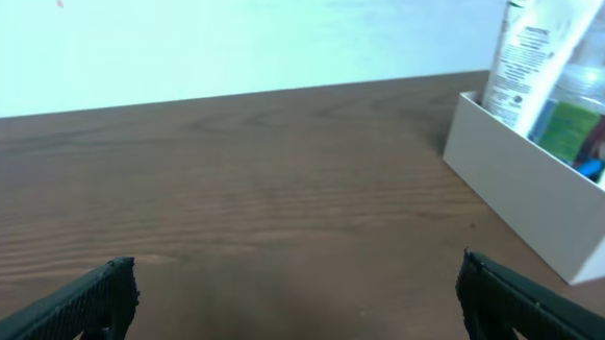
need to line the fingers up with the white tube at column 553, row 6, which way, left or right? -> right
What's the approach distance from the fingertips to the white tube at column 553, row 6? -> around 23.8 cm
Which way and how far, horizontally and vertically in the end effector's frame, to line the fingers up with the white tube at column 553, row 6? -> right 22.2 cm, up 5.9 cm
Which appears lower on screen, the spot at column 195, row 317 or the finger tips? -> the spot at column 195, row 317
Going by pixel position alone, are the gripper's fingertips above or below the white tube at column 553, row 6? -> below
